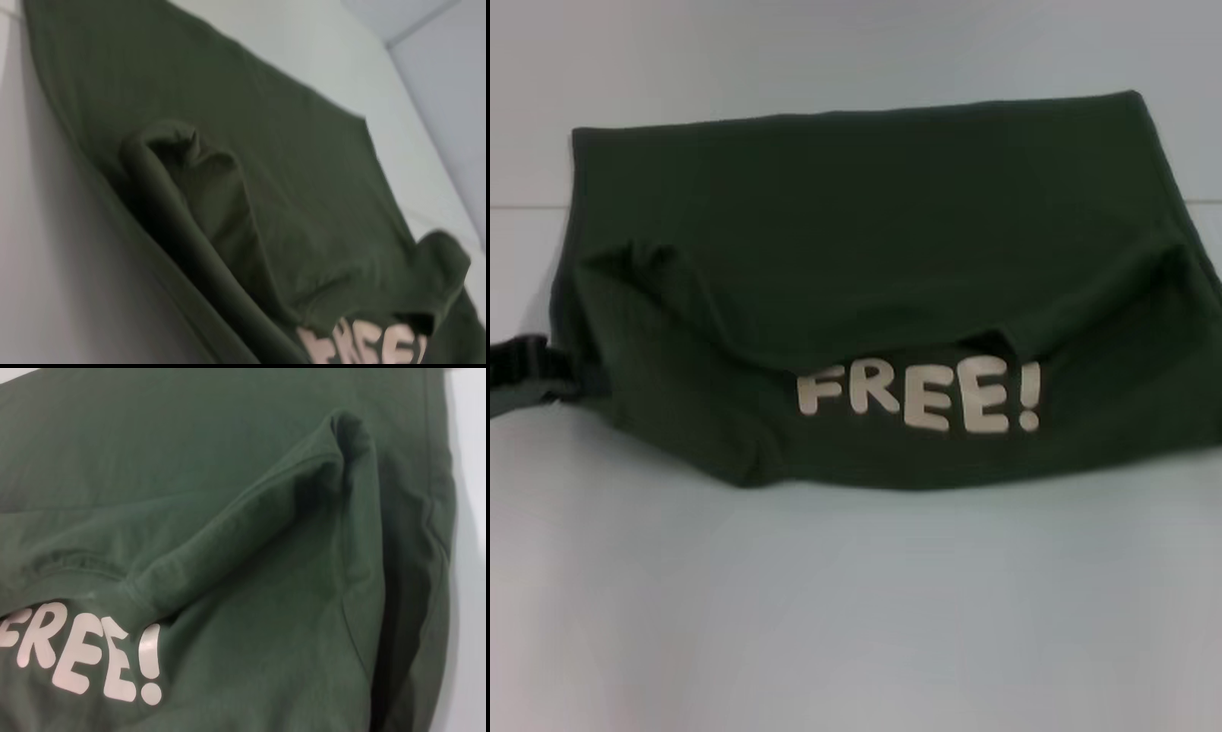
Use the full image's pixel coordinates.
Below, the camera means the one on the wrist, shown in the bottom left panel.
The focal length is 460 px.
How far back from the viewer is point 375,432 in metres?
0.304

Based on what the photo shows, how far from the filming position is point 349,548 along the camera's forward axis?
0.270 meters

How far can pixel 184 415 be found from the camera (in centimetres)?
39.4

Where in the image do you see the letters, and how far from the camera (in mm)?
(84, 659), 320 mm

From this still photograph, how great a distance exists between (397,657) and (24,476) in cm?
39.1

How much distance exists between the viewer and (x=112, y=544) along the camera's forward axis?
357 millimetres

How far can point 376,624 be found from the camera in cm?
24.4

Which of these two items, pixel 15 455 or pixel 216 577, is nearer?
pixel 216 577

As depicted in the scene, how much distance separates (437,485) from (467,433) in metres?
0.038

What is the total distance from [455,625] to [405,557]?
4.5 cm

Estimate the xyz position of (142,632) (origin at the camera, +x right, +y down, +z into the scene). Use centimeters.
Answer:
(-7.0, 5.4, 30.7)

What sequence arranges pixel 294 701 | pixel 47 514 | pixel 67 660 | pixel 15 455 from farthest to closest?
pixel 15 455
pixel 47 514
pixel 67 660
pixel 294 701

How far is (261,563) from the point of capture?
0.967 ft

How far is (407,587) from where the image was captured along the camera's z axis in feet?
0.821

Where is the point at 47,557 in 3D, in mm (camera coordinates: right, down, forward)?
(-165, 5, 380)

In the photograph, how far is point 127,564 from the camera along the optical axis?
13.46 inches

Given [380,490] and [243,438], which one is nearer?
[380,490]

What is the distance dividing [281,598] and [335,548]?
4.5 centimetres
